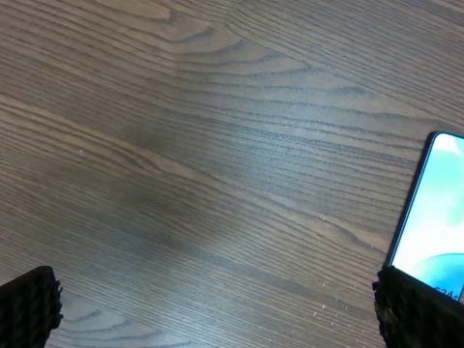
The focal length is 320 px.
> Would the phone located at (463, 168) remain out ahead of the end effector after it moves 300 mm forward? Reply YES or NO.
NO.
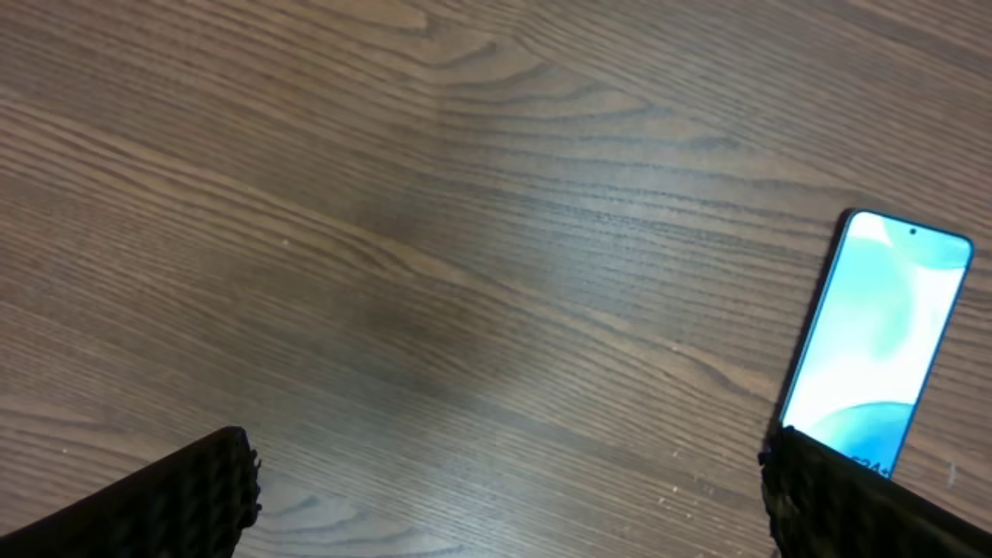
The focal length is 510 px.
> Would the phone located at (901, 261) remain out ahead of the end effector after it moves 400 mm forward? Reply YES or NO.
NO.
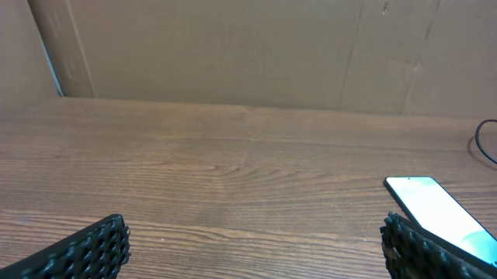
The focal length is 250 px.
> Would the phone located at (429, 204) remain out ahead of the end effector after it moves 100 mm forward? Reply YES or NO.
YES.
